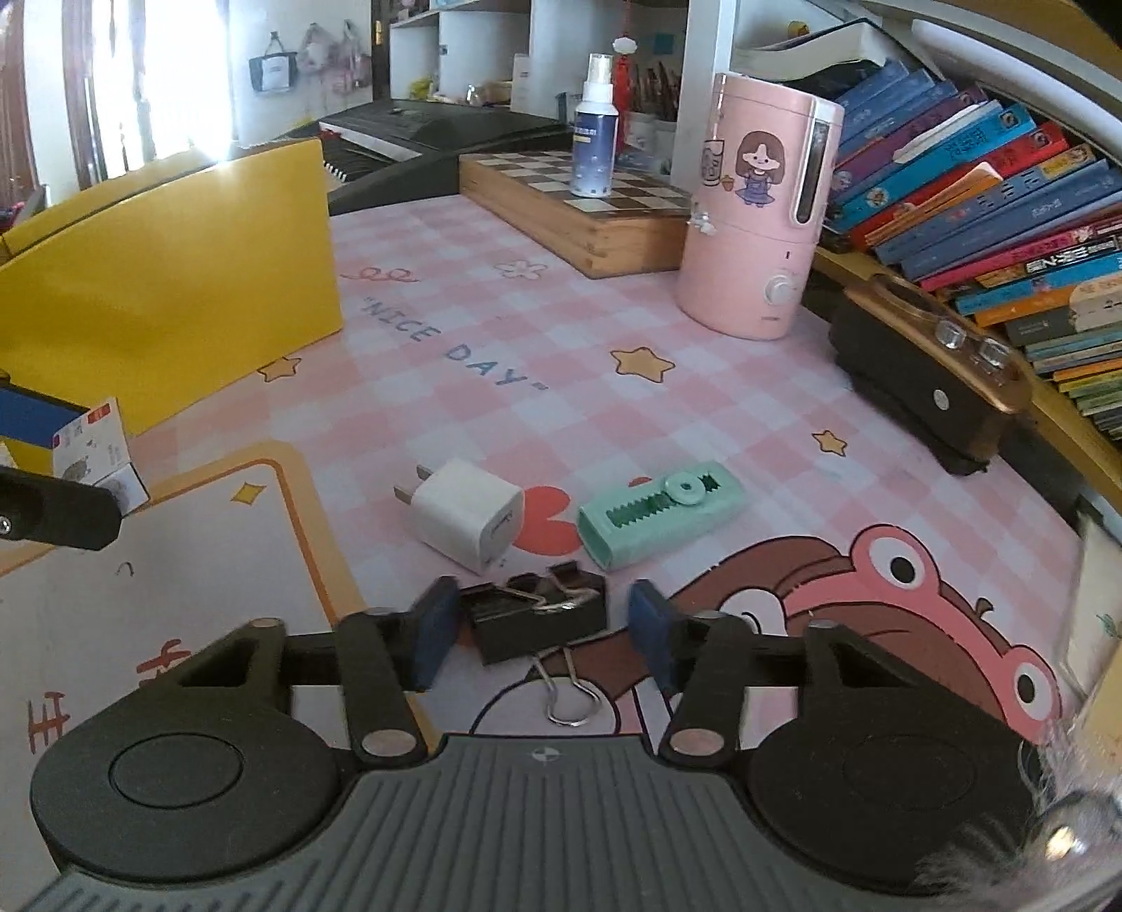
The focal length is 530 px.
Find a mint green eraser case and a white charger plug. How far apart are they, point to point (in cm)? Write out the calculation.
Mint green eraser case: pixel (659, 523), depth ≈ 17.6 cm
White charger plug: pixel (466, 516), depth ≈ 16.0 cm
Offset in the image plane ≈ 6.4 cm
Depth offset = 17.6 − 16.0 = 1.6 cm
Total distance = √(offset in the image plane² + depth offset²) = √(6.4² + 1.6²) = 6.6 cm
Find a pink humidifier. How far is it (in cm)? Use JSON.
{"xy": [757, 211], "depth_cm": 25.0}
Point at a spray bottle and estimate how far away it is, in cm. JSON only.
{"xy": [594, 134], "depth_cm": 32.6}
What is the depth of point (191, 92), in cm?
163.1
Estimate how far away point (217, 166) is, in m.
0.181
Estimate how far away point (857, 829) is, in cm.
3.7
